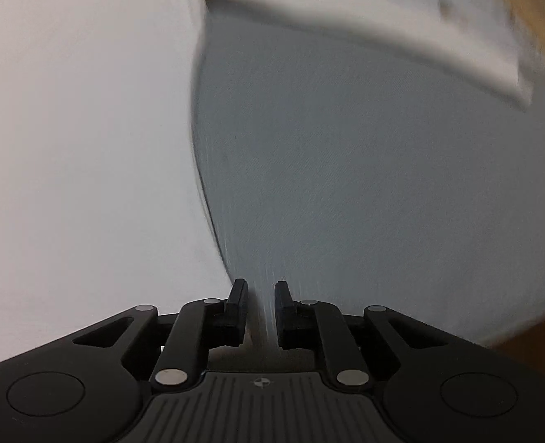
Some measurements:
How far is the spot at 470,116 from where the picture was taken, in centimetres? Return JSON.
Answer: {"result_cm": 27.2}
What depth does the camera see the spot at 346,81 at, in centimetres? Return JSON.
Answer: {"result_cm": 26.1}
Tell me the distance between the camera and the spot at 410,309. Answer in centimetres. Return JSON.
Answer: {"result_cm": 19.7}
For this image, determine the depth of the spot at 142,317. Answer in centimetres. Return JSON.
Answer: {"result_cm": 8.3}
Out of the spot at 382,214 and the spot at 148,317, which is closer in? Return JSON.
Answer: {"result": "spot at 148,317"}
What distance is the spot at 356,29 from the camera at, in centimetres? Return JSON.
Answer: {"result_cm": 29.2}
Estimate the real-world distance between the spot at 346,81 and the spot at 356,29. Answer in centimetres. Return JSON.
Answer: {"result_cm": 9.6}
